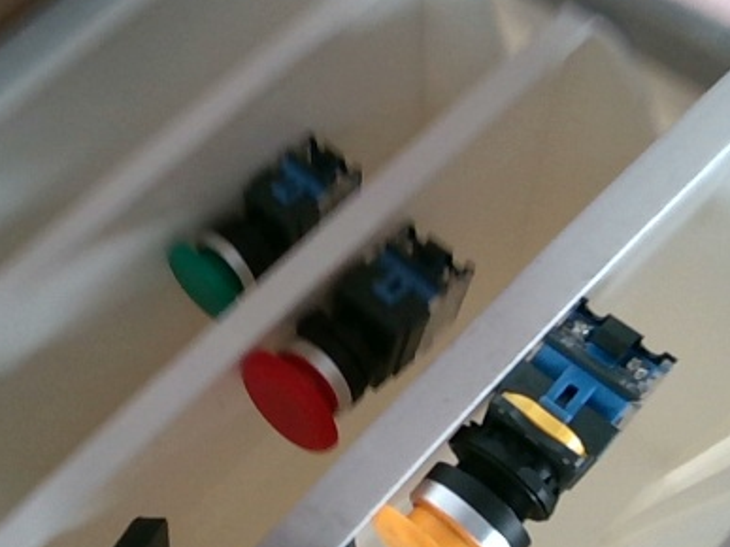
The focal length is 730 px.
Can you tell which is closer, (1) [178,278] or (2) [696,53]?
(2) [696,53]

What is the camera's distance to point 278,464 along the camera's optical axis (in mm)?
285

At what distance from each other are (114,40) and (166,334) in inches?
4.78

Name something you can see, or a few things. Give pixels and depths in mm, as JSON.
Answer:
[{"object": "green button", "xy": [204, 274], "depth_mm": 271}, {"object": "red button", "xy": [287, 395], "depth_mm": 219}]

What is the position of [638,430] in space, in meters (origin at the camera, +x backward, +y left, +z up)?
(-0.413, -0.147, -0.086)

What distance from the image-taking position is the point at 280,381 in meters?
0.22

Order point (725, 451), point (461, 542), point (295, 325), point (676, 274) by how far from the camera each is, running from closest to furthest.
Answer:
point (461, 542) < point (295, 325) < point (676, 274) < point (725, 451)

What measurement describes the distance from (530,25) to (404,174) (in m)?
0.09

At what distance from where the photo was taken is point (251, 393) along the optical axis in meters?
0.23

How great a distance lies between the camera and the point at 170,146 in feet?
0.79

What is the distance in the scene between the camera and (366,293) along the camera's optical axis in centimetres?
23.0

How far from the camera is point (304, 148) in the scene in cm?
28.9

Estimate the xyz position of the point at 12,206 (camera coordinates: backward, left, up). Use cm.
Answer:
(-28.4, 14.4, 2.7)

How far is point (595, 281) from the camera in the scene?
0.17 metres

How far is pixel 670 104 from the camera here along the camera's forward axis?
10.21 inches

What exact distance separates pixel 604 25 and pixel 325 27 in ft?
0.31

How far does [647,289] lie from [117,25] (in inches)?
9.51
